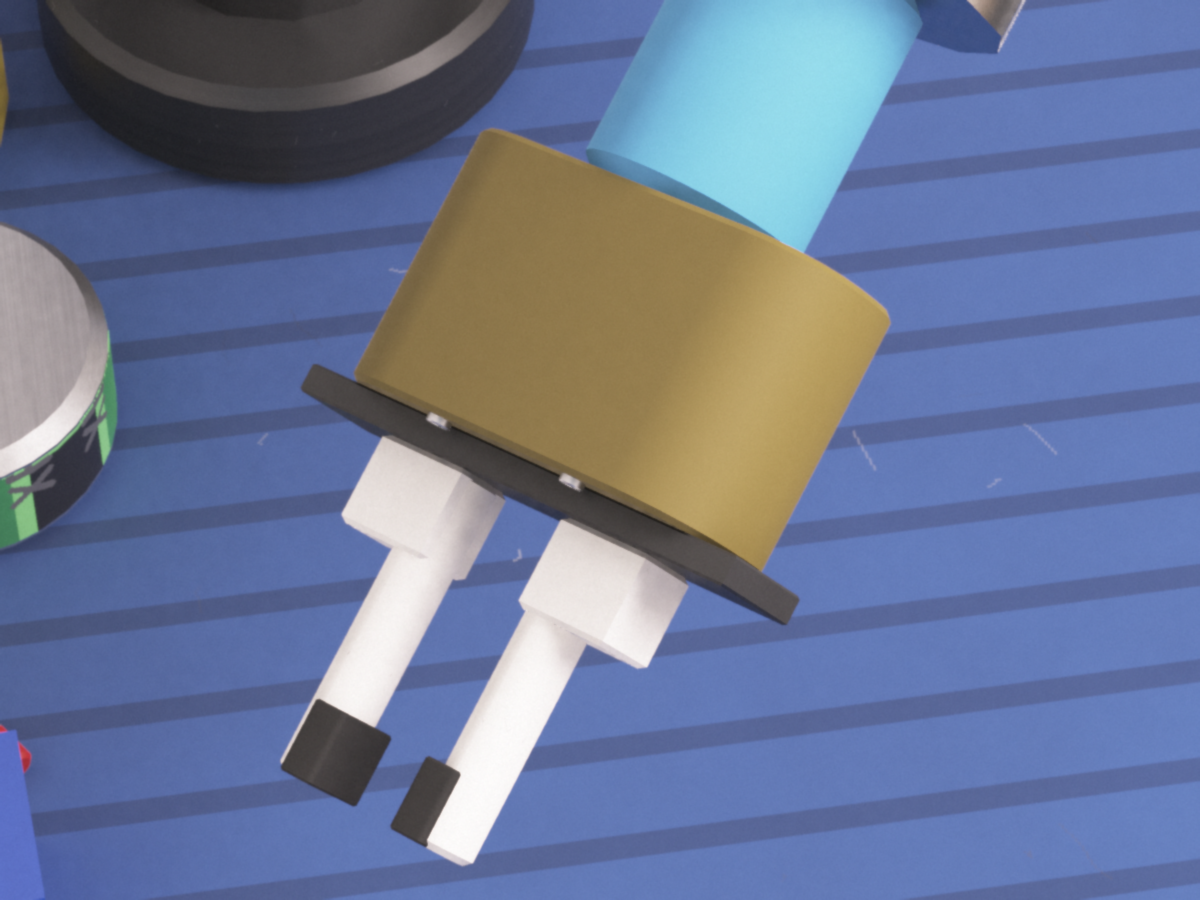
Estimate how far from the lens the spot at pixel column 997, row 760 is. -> about 1054 millimeters
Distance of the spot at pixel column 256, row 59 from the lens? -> about 1138 millimeters
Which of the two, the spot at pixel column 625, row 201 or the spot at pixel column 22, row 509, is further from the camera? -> the spot at pixel column 22, row 509
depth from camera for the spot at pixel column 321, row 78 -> about 1134 millimeters
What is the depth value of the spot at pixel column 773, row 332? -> about 817 millimeters
